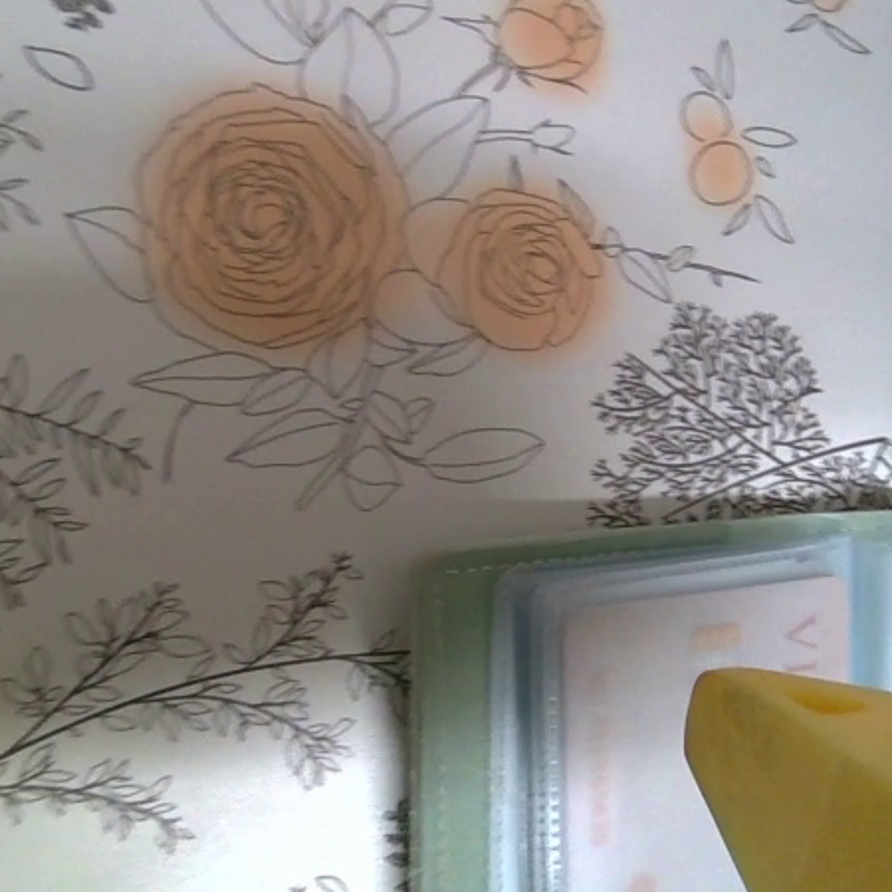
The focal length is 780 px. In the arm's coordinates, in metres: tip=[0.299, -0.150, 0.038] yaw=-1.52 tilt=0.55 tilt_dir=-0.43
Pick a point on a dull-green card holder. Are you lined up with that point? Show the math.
Dull-green card holder: pixel (454, 585)
Going straight down, the gripper lands at: (319, 649)
Gap right in the image ~ 0.021 m
Gap up in the image ~ 0.008 m
Image right, in the arm's axes = (cos(yaw), sin(yaw)) = (cos(-1.52), sin(-1.52)) = (0.051, -0.999)
Image up, in the arm's axes = (-sin(yaw), cos(yaw)) = (0.999, 0.051)
Move = gap right * image right + gap up * image up = 0.021 * (0.051, -0.999) + 0.008 * (0.999, 0.051) = (0.009, -0.021) m
Target = tip + move = (0.299, -0.150) + (0.009, -0.021) = (0.308, -0.171) m
Distance to move = sqrt(0.009**2 + (-0.021)**2) = 0.023 m
Lined up (within 0.02 m)? 0.023 >= 0.02, so no
